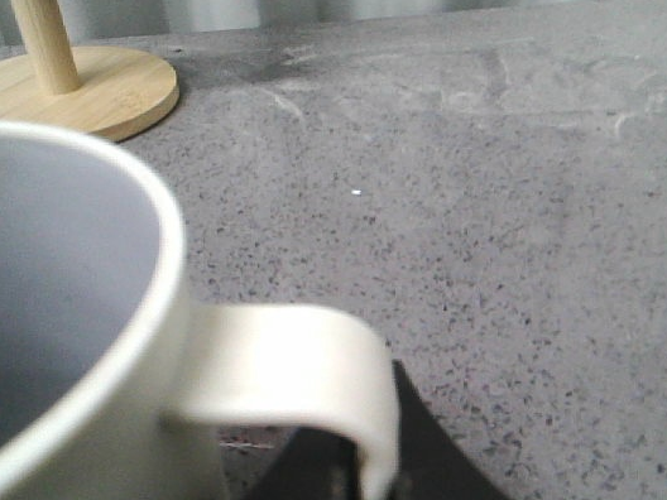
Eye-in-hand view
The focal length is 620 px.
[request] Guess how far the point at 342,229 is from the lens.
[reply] 24.8 centimeters.
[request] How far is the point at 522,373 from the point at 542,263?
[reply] 5.5 centimeters.
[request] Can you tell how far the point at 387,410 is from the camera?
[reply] 8.0 centimeters.
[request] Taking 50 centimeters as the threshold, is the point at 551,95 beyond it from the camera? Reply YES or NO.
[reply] NO.
